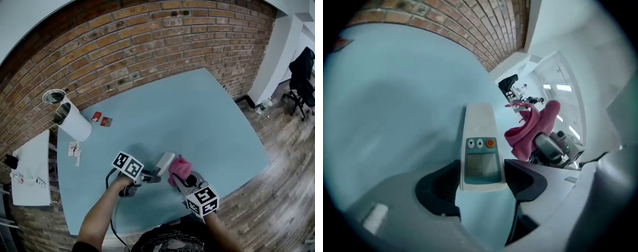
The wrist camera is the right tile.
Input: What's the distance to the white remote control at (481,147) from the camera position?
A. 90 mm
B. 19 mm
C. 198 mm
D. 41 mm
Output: A
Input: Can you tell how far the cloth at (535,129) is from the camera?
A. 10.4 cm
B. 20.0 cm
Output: A
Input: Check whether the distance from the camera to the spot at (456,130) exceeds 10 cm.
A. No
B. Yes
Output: B
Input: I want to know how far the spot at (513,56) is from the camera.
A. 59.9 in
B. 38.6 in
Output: B
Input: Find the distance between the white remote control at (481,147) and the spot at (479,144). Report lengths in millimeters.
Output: 6 mm
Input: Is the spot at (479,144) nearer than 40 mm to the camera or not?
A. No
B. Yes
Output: A
